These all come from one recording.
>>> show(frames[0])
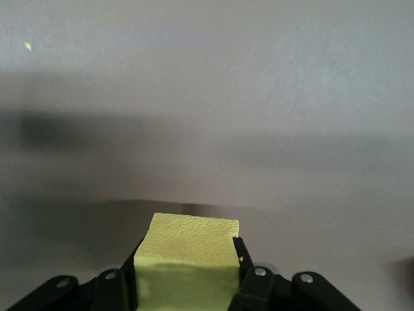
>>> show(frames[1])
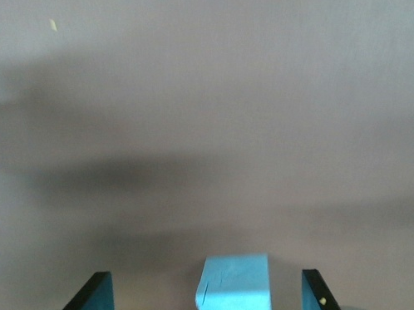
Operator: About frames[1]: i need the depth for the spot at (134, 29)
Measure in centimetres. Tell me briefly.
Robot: Looks like 28.3 cm.
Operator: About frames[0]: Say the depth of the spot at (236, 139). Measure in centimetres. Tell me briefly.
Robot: Roughly 20.6 cm.
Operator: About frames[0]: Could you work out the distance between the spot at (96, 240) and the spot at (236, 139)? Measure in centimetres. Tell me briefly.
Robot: roughly 15.3 cm
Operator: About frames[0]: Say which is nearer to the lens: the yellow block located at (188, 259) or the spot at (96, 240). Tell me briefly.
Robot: Pretty sure it's the yellow block located at (188, 259).
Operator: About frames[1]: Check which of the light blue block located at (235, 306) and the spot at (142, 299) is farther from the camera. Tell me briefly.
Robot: The spot at (142, 299) is the more distant one.
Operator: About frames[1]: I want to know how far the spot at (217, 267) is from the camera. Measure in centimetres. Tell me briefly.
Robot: 29.0 cm or so.
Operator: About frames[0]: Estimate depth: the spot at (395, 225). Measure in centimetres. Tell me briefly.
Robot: 22.8 cm.
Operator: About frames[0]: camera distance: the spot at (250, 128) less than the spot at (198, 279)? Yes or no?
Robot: no
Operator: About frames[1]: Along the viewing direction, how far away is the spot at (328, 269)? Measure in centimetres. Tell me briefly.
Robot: It's roughly 29.5 cm from the lens.
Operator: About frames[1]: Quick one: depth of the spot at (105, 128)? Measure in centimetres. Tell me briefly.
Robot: I'd estimate 30.4 cm.
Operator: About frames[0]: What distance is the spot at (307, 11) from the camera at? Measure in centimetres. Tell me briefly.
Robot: Looks like 18.7 cm.
